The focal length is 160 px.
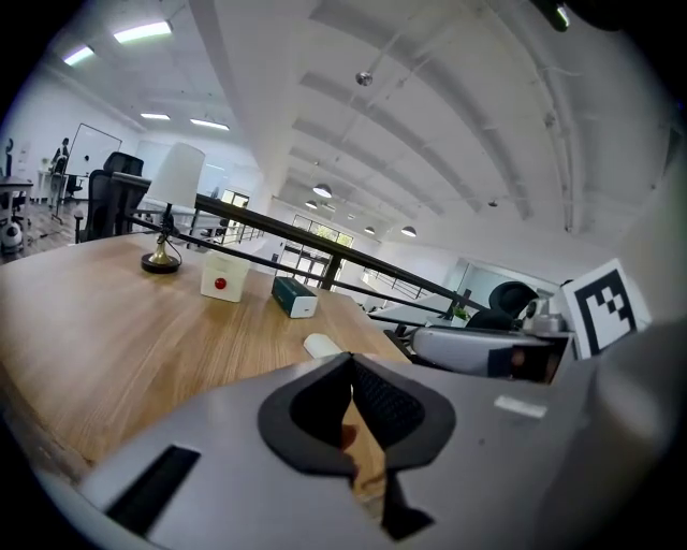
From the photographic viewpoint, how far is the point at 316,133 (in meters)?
3.262

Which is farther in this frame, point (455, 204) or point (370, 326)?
point (455, 204)

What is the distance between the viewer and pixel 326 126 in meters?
3.041

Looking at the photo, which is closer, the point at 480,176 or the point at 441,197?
the point at 480,176

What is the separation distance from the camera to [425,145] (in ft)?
8.843

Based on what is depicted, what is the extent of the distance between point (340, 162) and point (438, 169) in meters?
2.693

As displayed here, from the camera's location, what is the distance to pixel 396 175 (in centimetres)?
407.7

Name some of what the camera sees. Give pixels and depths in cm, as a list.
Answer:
- box [295, 299]: 45.1 cm

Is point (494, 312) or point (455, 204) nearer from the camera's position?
point (494, 312)

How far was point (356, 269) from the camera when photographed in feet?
23.399

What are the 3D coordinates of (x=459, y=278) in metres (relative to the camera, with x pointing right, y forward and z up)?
(4.037, 5.042, -0.156)

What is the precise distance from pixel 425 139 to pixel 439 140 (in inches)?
11.44

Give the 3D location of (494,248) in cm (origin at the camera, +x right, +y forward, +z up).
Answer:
(440.1, 378.1, 76.3)

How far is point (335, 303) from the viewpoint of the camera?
0.738m

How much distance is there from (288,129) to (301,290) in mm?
4557

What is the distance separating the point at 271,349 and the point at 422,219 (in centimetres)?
631.8

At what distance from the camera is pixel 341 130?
307.0 cm

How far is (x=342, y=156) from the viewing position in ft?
12.869
